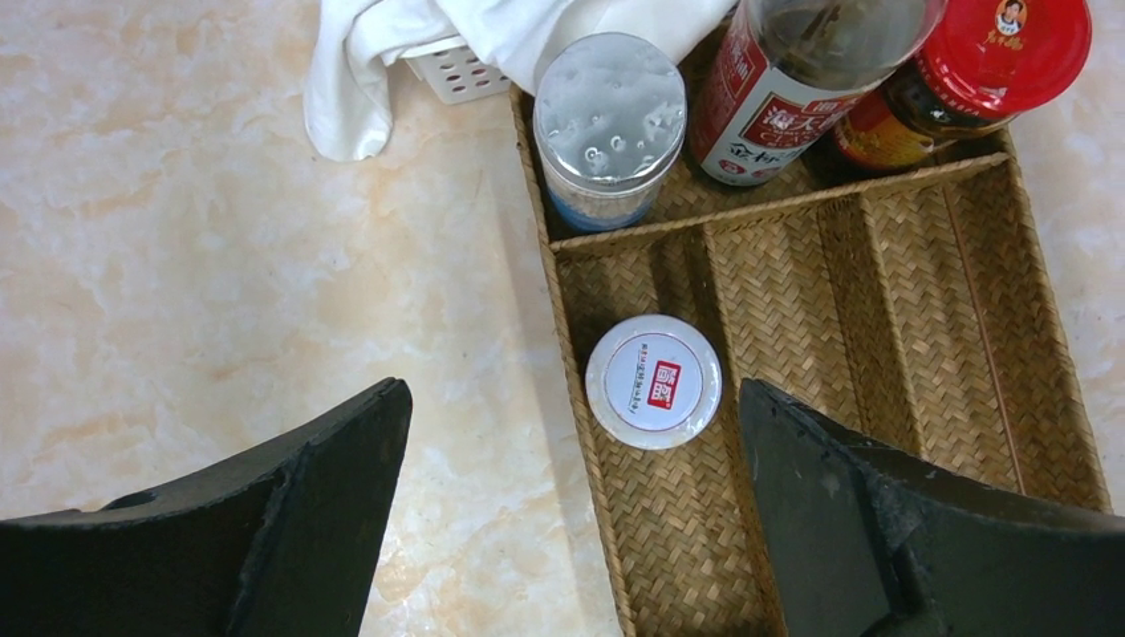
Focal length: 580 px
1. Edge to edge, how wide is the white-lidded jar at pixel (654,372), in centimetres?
6.1 cm
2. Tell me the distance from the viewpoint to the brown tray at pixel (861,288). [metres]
0.320 m
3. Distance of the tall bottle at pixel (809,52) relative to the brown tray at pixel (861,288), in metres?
0.165 m
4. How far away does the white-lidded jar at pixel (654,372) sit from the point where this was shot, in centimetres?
26.0 cm
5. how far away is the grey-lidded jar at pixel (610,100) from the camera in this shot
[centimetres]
20.9 cm
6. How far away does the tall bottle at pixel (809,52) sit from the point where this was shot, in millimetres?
196 mm
